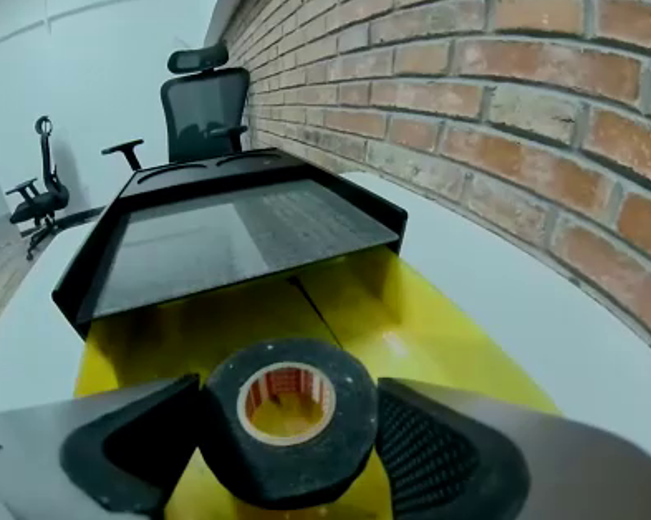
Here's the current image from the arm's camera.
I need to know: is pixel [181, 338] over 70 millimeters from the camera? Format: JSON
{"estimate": true}

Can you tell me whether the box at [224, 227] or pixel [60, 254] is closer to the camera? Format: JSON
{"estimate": "box at [224, 227]"}

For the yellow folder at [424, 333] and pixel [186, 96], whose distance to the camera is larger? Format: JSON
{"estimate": "pixel [186, 96]"}

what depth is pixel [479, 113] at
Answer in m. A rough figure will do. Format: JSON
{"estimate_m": 0.28}

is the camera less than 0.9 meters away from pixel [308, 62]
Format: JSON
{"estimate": true}

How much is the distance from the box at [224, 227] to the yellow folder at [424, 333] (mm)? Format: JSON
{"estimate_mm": 153}

